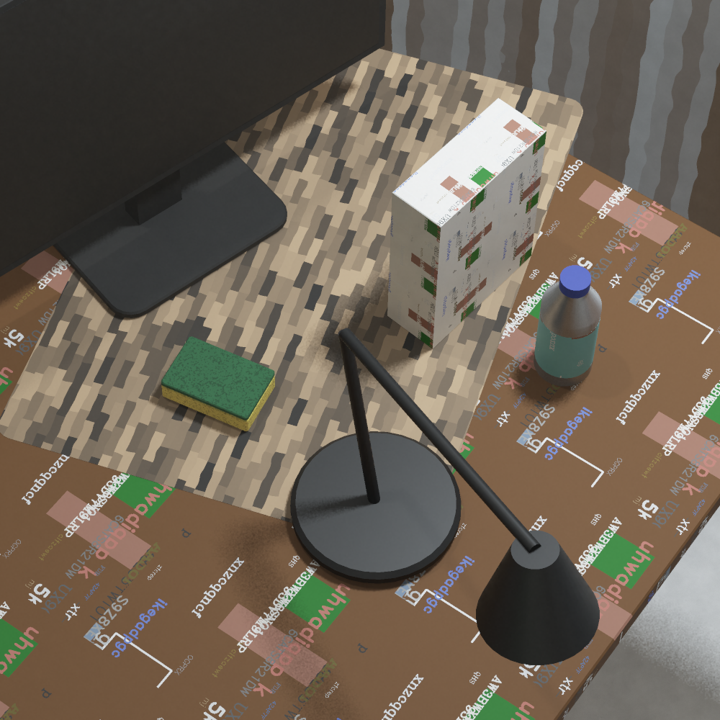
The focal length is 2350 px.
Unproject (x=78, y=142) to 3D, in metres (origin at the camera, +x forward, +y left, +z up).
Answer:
(2.257, 0.271, 0.209)

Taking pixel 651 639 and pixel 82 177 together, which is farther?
pixel 651 639

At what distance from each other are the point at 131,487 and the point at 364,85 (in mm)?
559

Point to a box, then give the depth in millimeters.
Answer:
(464, 222), 2244 millimeters

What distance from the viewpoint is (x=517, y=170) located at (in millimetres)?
2272

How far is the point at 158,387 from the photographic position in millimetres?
2347

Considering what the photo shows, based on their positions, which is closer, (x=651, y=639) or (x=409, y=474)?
(x=409, y=474)

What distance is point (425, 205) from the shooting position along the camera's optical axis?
2.218 meters

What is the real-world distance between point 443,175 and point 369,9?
0.278 meters

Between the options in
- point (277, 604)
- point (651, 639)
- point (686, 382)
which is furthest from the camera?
point (651, 639)

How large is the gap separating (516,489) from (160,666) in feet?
1.274

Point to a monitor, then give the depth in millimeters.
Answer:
(153, 129), 2325 millimeters

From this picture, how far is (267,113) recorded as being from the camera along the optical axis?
2441 mm

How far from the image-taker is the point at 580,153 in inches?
119.72

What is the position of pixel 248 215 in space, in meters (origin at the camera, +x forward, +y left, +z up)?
(2.455, 0.116, 0.151)

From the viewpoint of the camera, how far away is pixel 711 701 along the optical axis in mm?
2966

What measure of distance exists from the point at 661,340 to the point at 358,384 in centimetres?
39.2

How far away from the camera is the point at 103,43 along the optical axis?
2.175m

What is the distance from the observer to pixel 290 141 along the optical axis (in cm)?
252.3
